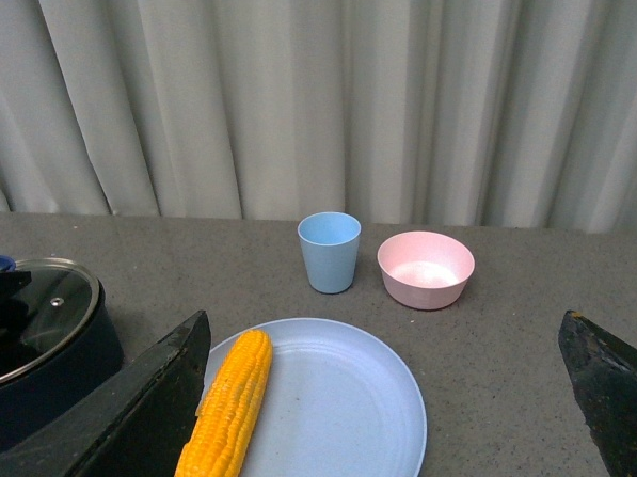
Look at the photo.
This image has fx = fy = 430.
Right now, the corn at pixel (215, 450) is 26.8 centimetres from the gripper tips.
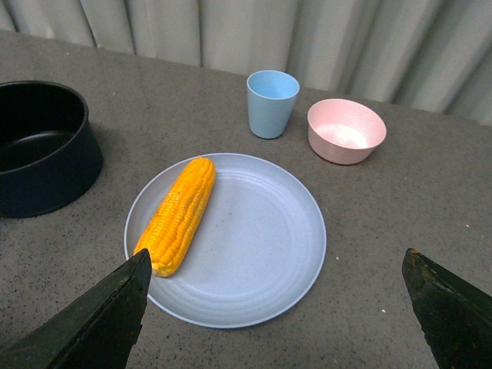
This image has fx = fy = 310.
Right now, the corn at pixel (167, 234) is 22.1 centimetres from the gripper tips.
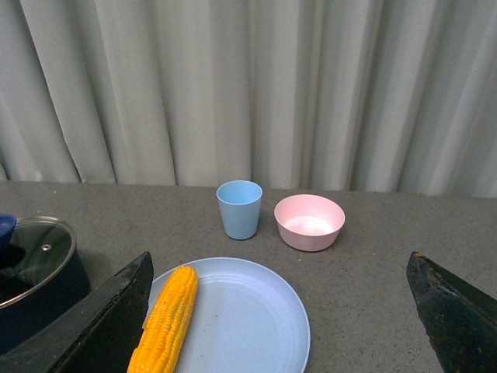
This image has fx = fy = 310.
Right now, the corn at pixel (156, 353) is 26.8 centimetres from the gripper tips.
